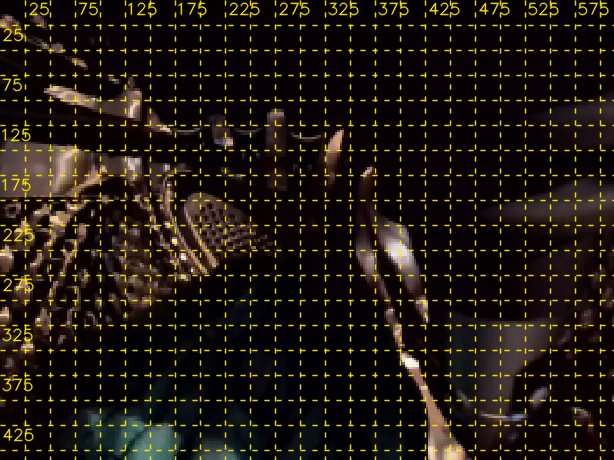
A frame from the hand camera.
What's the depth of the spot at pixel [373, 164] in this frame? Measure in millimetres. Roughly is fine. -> 61 millimetres
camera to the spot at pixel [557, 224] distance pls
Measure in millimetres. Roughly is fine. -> 100 millimetres
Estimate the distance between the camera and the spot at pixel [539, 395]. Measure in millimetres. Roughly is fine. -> 153 millimetres
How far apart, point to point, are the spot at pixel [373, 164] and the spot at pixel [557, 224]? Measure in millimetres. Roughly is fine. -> 82 millimetres
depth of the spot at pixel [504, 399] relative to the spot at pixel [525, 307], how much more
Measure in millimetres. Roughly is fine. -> 24 millimetres
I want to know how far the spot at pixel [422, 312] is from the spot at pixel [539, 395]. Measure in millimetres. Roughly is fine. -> 72 millimetres
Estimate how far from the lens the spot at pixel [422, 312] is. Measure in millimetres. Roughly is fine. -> 165 millimetres
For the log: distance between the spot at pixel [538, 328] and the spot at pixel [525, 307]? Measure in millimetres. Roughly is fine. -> 15 millimetres
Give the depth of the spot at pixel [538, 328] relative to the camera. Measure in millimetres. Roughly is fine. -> 134 millimetres
